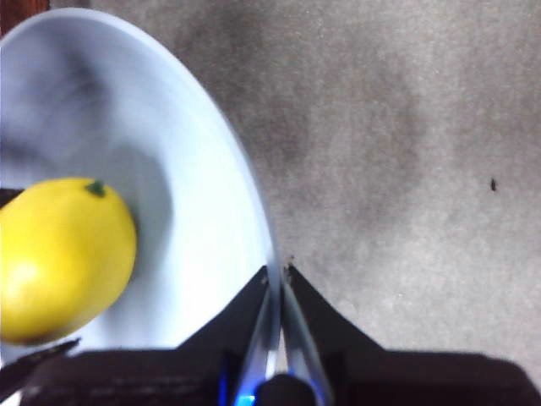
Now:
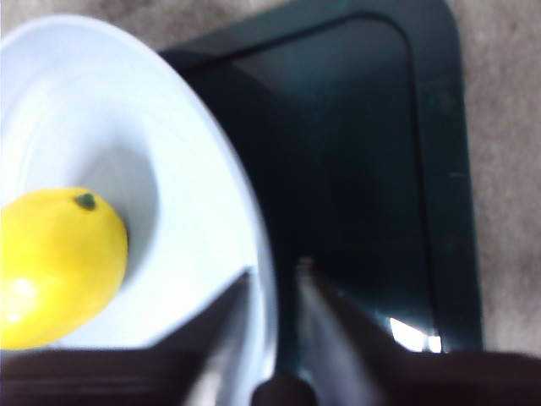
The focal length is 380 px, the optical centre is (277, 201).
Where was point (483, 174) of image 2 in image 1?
out of view
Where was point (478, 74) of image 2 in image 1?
out of view
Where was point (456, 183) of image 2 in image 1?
out of view
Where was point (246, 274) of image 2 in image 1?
on the gripper
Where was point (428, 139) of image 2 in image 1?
out of view
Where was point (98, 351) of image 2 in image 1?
on the gripper
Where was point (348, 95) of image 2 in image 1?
out of view
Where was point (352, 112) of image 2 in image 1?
out of view
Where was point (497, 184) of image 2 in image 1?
out of view
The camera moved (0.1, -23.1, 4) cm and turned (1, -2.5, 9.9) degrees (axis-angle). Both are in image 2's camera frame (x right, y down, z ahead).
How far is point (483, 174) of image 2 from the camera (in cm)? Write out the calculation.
Match in image 1: out of view, so can't triangulate
Depth by eye ≈ 11.1 cm
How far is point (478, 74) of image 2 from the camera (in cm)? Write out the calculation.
Match in image 1: out of view, so can't triangulate
Depth by eye ≈ 10.8 cm
